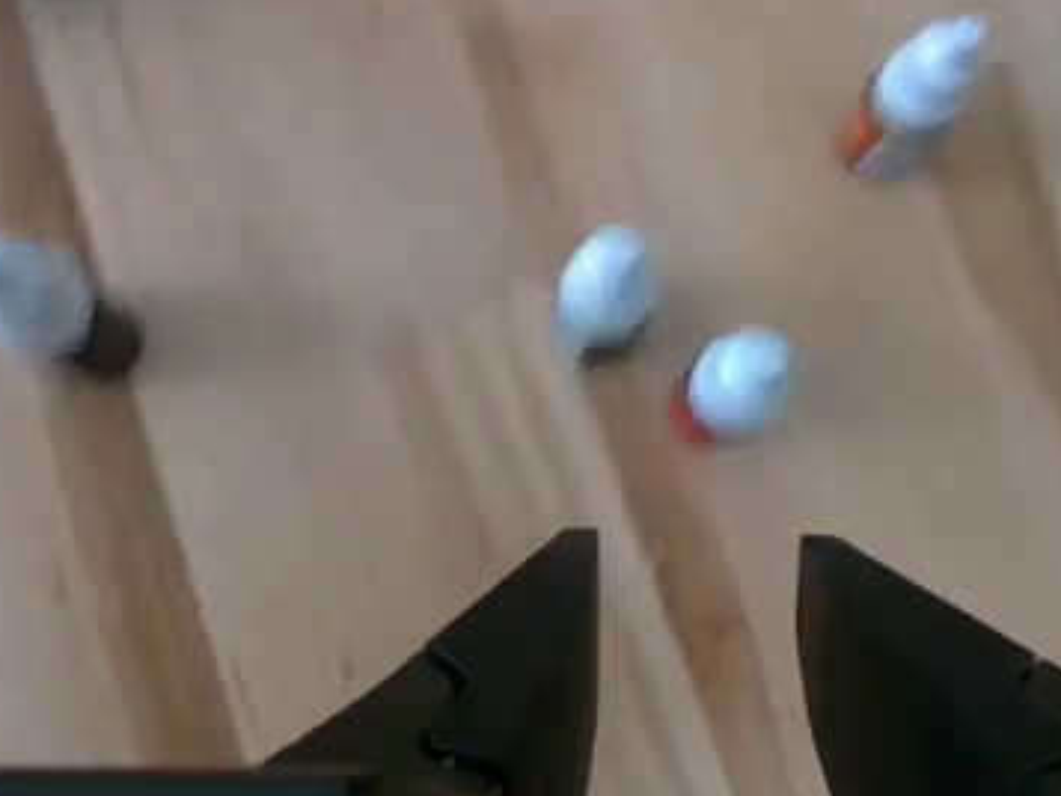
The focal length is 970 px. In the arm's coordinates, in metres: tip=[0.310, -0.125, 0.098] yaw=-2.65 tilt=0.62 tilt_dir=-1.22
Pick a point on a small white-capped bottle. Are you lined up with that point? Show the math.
Small white-capped bottle: pixel (735, 387)
Going straight down, the gripper lands at: (632, 630)
Error right in the picture ≈ 0.014 m
Error up in the picture ≈ 0.040 m
Picture right, in the arm's axes = (cos(yaw), sin(yaw)) = (cos(-2.65), sin(-2.65)) = (-0.882, -0.472)
Picture up, in the arm's axes = (-sin(yaw), cos(yaw)) = (0.472, -0.882)
Move = error right × picture right + error up × picture up = 0.014 × (-0.882, -0.472) + 0.040 × (0.472, -0.882) = (0.007, -0.042) m
Target = tip + move = (0.310, -0.125) + (0.007, -0.042) = (0.317, -0.167) m
Length of the move = √(0.007² + (-0.042)²) = 0.043 m
Lined up (within 0.02 m)? 0.043 ≥ 0.02, so no
